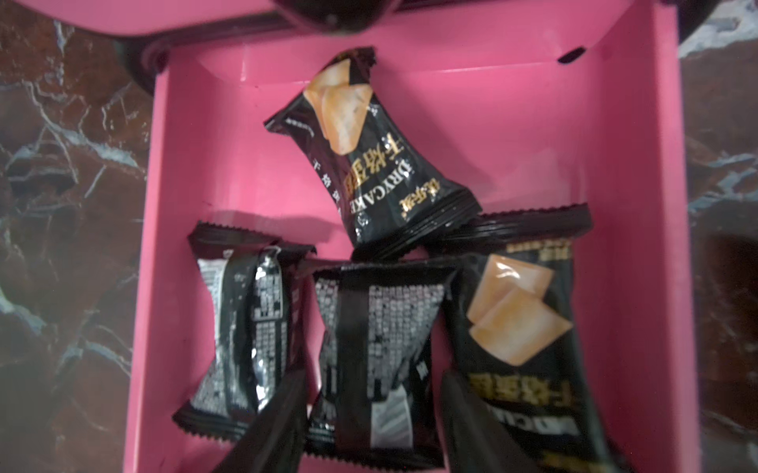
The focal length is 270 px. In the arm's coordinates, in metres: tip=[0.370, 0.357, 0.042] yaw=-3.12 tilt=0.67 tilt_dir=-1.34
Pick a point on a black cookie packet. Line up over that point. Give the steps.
Black cookie packet: at (396, 201)
Where the gripper would land: (373, 384)
Error right in the picture ≈ 0.009 m
Error up in the picture ≈ 0.059 m
Picture right, in the arm's axes = (cos(yaw), sin(yaw)) = (cos(-3.12), sin(-3.12)) = (-1.000, -0.022)
Picture up, in the arm's axes = (-sin(yaw), cos(yaw)) = (0.022, -1.000)
Move = error right × picture right + error up × picture up = 0.009 × (-1.000, -0.022) + 0.059 × (0.022, -1.000) = (-0.008, -0.059) m
Target = tip + move = (0.370, 0.357) + (-0.008, -0.059) = (0.362, 0.298) m
Distance to move = √((-0.008)² + (-0.059)²) = 0.060 m
Already lined up (within 0.02 m)? 0.060 ≥ 0.02, so no
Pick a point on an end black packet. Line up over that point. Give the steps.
End black packet: at (517, 360)
Where the gripper would land: (373, 384)
Error right in the picture ≈ 0.048 m
Error up in the picture ≈ 0.010 m
Picture right, in the arm's axes = (cos(yaw), sin(yaw)) = (cos(-3.12), sin(-3.12)) = (-1.000, -0.022)
Picture up, in the arm's axes = (-sin(yaw), cos(yaw)) = (0.022, -1.000)
Move = error right × picture right + error up × picture up = 0.048 × (-1.000, -0.022) + 0.010 × (0.022, -1.000) = (-0.048, -0.011) m
Target = tip + move = (0.370, 0.357) + (-0.048, -0.011) = (0.322, 0.346) m
Distance to move = √((-0.048)² + (-0.011)²) = 0.049 m
Already lined up (within 0.02 m)? 0.049 ≥ 0.02, so no
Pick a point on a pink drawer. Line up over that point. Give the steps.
Pink drawer: at (548, 133)
Where the gripper would land: (373, 384)
Error right in the picture ≈ 0.070 m
Error up in the picture ≈ 0.089 m
Picture right, in the arm's axes = (cos(yaw), sin(yaw)) = (cos(-3.12), sin(-3.12)) = (-1.000, -0.022)
Picture up, in the arm's axes = (-sin(yaw), cos(yaw)) = (0.022, -1.000)
Move = error right × picture right + error up × picture up = 0.070 × (-1.000, -0.022) + 0.089 × (0.022, -1.000) = (-0.068, -0.091) m
Target = tip + move = (0.370, 0.357) + (-0.068, -0.091) = (0.302, 0.266) m
Distance to move = √((-0.068)² + (-0.091)²) = 0.114 m
Already lined up (within 0.02 m)? 0.114 ≥ 0.02, so no
